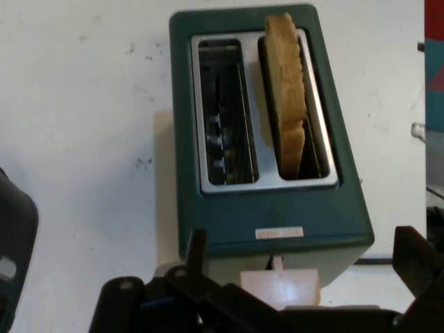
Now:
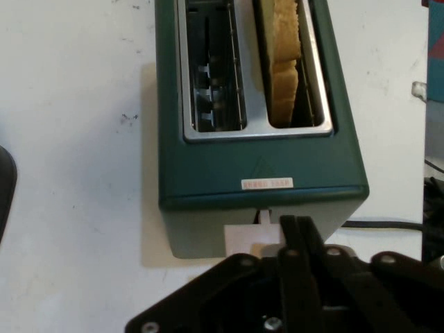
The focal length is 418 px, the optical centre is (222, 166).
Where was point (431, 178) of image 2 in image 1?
[435, 208]
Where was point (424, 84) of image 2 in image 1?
[422, 125]
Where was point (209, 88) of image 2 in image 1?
[220, 136]
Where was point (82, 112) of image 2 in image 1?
[99, 158]
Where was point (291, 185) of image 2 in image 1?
[302, 234]
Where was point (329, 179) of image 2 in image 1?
[337, 228]
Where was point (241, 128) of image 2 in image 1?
[253, 180]
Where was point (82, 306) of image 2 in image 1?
out of view
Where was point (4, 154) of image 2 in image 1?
[27, 199]
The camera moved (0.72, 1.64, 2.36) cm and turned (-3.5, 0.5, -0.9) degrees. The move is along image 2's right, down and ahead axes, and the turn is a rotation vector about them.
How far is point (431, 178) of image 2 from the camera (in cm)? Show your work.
Match in image 1: (435, 208)
Lens distortion: small
Without the rotation = (435, 208) rotated by (3.5, -0.5, 0.9) degrees = (429, 185)
Disparity in y = 185 - 178 = 7 px, too small to triangulate
Depth ≈ 93.4 cm
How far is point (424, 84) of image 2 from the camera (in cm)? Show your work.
Match in image 1: (422, 125)
Lens distortion: small
Without the rotation = (422, 125) rotated by (3.5, -0.5, 0.9) degrees = (420, 102)
Disparity in y = 102 - 84 = 18 px
Pixels from centre = 102 - 166 = -64 px
Depth = (focal length · move down - pixels from centre · move ahead) / disparity = (418 · 1.64 - (-64) · 2.36) / 18 = (685.52 - (-151.04)) / 18 = 836.56 / 18 = 46.5 cm
